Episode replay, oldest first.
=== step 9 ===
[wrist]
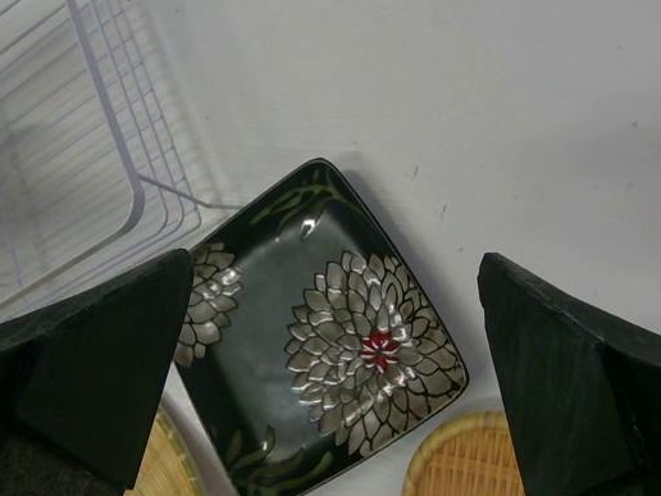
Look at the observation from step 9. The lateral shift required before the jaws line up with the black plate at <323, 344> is 0.015 meters left.
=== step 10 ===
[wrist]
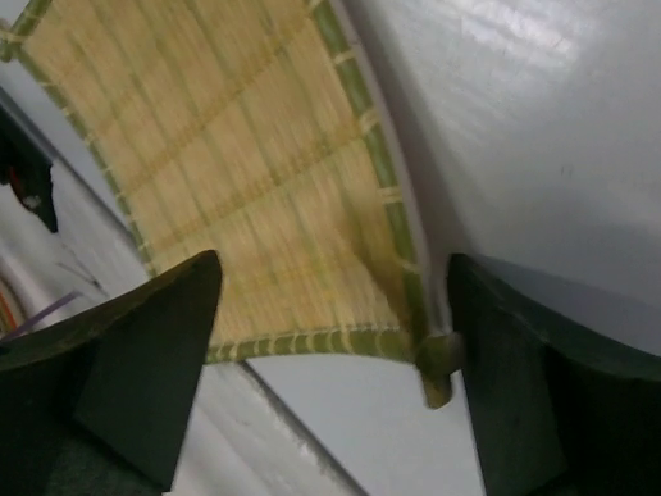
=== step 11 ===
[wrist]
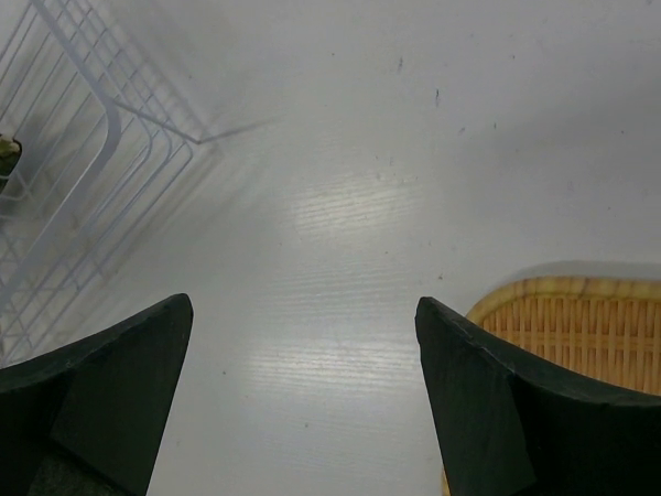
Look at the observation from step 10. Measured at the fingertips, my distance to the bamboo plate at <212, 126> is 0.087 meters.
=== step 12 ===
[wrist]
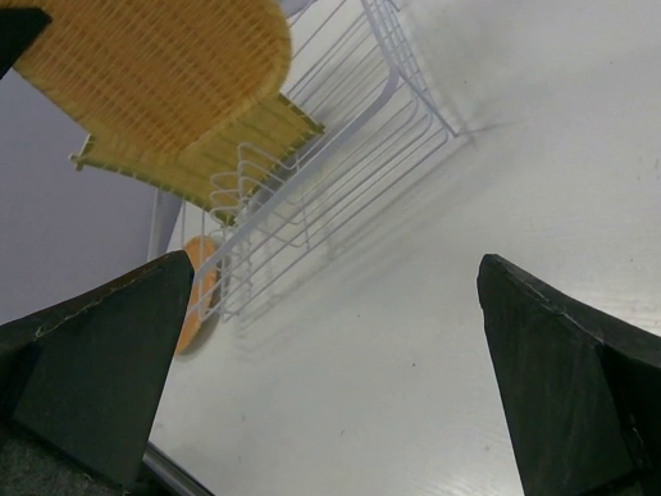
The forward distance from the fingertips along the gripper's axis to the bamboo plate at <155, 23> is 0.275 meters.
